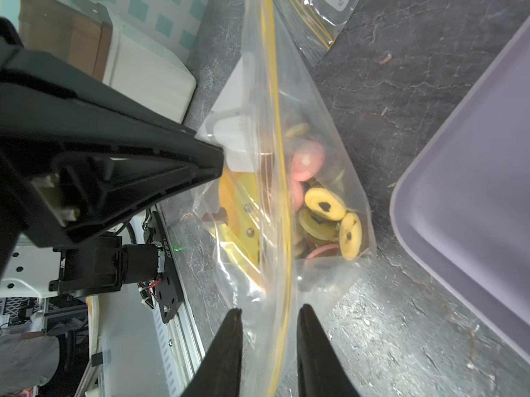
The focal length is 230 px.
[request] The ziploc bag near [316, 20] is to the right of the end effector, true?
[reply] Yes
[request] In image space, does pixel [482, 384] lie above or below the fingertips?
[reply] Below
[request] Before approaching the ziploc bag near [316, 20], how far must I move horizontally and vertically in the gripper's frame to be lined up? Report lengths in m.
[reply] 0.049 right, 0.134 up
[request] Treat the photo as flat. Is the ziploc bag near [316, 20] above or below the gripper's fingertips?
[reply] Above
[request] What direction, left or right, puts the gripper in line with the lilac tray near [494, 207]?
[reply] right
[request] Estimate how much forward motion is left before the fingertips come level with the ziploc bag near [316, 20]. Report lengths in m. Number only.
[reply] 0.222
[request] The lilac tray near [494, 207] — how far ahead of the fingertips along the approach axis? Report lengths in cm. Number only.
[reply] 4.9
